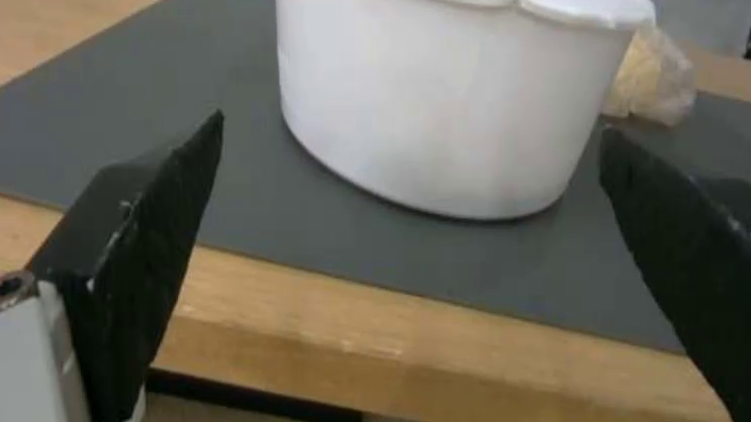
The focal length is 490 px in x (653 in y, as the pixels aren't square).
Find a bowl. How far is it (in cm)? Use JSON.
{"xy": [453, 72], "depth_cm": 21.8}
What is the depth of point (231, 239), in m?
0.226
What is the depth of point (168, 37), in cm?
39.7
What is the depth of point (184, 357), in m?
0.208
